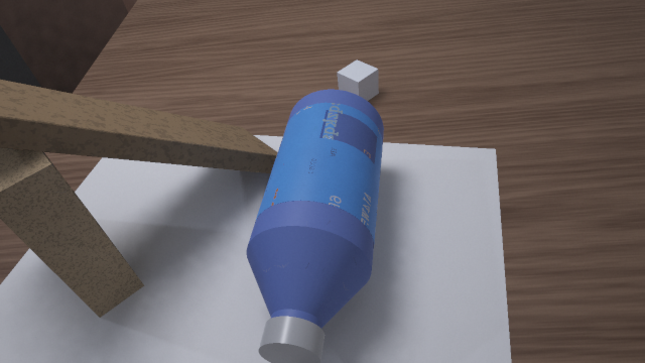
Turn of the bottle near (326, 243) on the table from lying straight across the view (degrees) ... 81
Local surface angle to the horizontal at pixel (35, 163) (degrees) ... 0
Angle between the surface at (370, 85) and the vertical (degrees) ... 0
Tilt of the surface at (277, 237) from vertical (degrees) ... 52
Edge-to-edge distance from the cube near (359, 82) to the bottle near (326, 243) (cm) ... 8
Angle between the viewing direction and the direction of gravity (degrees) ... 45
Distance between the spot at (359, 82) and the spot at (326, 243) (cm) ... 20
